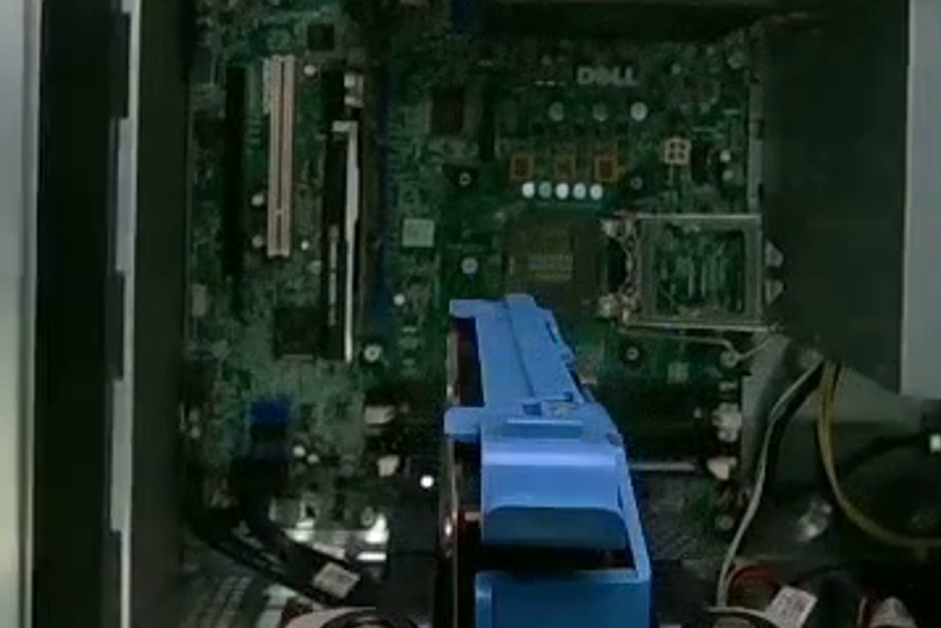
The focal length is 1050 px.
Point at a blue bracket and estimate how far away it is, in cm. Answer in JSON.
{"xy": [566, 616], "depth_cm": 12.5}
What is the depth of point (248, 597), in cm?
43.1
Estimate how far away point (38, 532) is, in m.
0.298
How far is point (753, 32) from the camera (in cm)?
46.2
